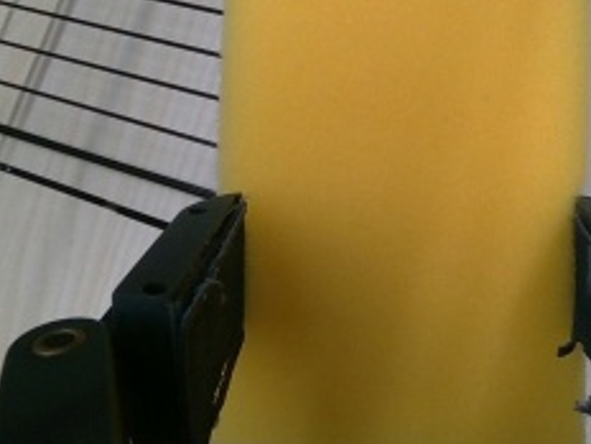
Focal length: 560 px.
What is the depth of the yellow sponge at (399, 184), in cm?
9.9
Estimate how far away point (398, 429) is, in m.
0.094
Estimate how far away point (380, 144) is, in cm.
9.7
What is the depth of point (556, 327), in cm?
9.4
